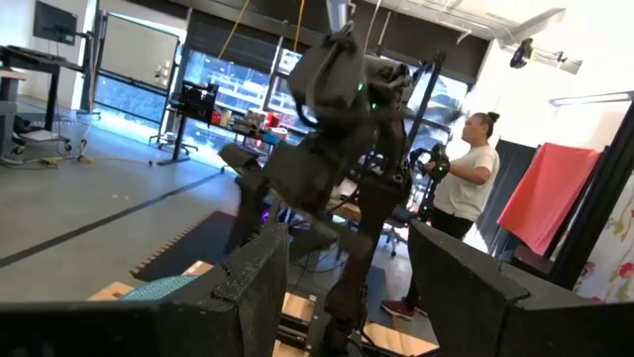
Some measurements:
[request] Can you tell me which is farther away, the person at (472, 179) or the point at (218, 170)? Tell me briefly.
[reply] The point at (218, 170) lies farther out.
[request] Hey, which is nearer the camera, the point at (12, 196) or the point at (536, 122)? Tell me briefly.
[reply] The point at (12, 196), by the look of it.
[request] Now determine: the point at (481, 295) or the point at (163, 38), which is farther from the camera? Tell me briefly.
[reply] The point at (163, 38) is the farther one.
